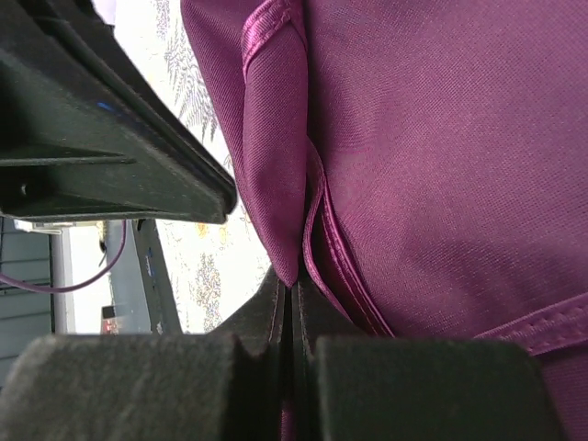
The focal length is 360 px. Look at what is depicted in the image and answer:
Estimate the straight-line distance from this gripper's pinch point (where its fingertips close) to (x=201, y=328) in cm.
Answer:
15.7

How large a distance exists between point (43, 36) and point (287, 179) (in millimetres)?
81

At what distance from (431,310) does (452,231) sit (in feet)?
0.074

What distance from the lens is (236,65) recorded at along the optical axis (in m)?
0.126

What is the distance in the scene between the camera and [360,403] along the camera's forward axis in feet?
0.099

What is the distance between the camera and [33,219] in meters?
0.128

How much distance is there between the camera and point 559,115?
0.073m

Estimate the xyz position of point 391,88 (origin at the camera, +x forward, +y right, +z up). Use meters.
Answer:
(0.107, 0.029, 0.040)

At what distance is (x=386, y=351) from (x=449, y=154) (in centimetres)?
7.5

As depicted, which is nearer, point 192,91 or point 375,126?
point 375,126

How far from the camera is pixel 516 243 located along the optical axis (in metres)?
0.081

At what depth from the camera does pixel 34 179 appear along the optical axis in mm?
131

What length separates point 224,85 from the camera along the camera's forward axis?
125 millimetres

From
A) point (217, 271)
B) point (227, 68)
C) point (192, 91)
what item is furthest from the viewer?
point (192, 91)

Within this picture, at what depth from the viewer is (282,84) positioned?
11.6 centimetres

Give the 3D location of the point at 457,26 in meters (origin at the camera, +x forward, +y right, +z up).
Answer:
(0.090, 0.041, 0.050)

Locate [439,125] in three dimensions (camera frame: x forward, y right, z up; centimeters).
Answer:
(9.5, 3.8, 2.6)

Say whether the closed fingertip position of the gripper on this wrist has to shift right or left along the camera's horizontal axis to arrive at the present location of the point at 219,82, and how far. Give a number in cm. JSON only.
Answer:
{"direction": "left", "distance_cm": 2.5}

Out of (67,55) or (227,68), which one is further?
(227,68)

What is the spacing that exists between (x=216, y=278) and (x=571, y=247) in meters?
0.206

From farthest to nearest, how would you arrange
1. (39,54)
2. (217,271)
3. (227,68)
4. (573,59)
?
(217,271) → (227,68) → (39,54) → (573,59)

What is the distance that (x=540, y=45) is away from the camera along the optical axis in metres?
0.075

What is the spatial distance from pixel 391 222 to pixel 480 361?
0.259 ft

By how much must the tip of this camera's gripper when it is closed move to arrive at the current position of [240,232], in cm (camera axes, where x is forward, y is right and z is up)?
(5.8, -3.0, 1.4)

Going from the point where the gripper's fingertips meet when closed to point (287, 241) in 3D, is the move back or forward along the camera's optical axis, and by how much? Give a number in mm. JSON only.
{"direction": "back", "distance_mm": 29}

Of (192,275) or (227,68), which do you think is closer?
(227,68)

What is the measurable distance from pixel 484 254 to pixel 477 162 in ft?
0.074
